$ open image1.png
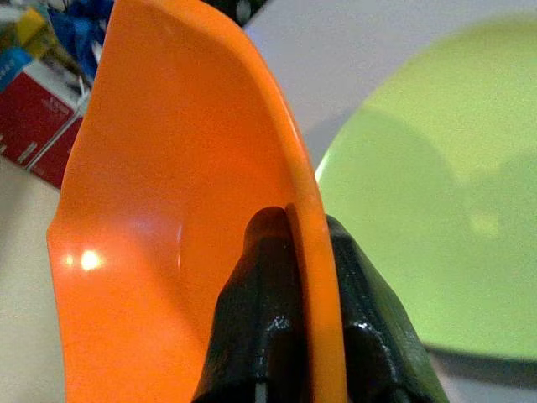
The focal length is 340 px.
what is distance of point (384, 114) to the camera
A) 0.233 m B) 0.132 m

A)

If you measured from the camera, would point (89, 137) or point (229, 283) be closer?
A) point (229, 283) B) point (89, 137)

A)

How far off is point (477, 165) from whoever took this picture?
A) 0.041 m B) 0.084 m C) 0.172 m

C)

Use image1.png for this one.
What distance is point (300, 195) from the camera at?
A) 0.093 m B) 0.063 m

B)

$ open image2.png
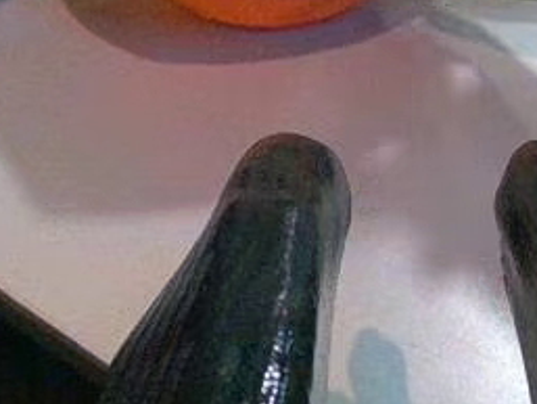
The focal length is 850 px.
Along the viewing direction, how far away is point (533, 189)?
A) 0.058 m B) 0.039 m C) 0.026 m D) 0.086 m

D)

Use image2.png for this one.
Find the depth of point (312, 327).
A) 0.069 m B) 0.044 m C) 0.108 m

A)

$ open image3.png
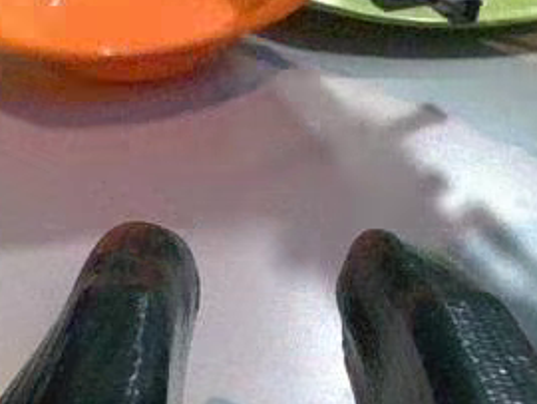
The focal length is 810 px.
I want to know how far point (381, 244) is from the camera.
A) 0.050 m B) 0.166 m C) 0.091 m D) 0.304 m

C)

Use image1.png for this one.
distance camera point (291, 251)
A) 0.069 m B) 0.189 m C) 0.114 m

A)

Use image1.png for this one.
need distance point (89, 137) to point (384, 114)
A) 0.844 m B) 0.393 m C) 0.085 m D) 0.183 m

D)

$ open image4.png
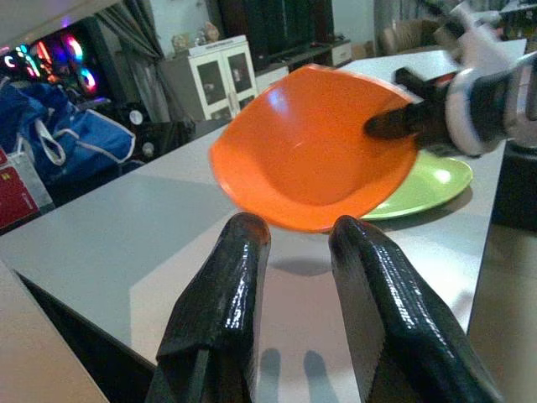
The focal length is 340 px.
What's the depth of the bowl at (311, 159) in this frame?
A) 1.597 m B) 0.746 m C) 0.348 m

C)

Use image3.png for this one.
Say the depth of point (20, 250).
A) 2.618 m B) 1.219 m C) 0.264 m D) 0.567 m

C)

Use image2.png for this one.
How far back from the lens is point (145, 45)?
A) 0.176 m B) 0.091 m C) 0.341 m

C)

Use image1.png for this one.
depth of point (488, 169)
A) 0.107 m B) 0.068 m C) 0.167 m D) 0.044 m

C)

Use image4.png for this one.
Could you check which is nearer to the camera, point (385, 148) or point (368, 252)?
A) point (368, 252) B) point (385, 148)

A)

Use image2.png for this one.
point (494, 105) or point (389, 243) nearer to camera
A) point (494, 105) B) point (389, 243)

B)

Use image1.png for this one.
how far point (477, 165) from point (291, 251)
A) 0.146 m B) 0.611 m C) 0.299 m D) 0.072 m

A)

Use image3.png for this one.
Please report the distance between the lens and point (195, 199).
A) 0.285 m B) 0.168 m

A)

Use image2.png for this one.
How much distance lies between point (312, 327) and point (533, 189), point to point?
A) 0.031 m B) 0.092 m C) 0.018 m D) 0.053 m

A)

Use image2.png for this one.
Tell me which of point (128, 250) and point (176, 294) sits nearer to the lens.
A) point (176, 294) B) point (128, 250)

A)

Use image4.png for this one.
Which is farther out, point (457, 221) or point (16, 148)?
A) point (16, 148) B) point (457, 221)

A)

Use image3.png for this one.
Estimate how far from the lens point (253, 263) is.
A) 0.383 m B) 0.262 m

B)

